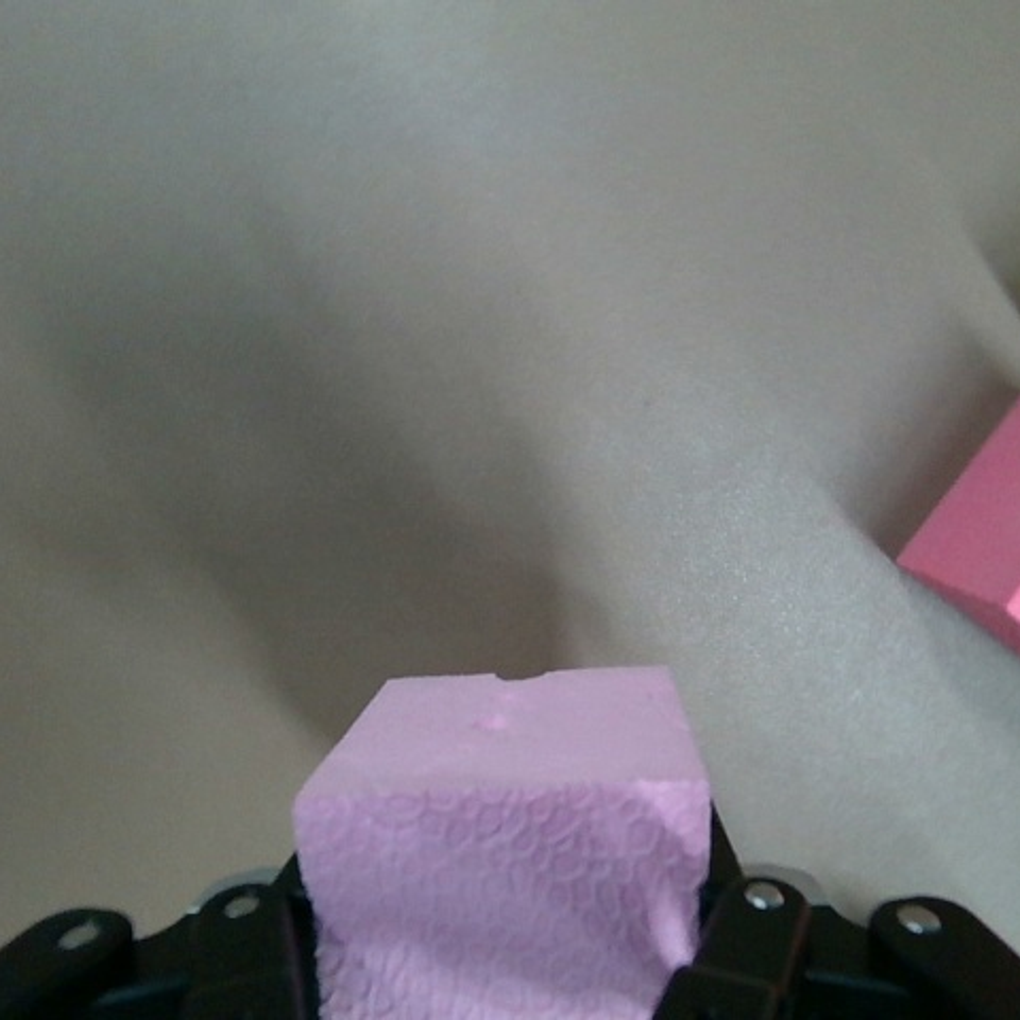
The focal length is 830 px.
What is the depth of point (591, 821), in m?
0.12
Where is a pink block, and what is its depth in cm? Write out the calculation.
Pixel: (504, 838)
Edges: (299, 855), (707, 840)
Span in the image = sqrt((707 - 299)^2 + (855 - 840)^2) = 408 px
Physical span ≈ 5.8 cm
Depth = focal length * physical span / span in the image = 830 * 5.8 / 408 = 11.8 cm
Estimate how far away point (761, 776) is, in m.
0.23
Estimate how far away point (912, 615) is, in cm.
22.8
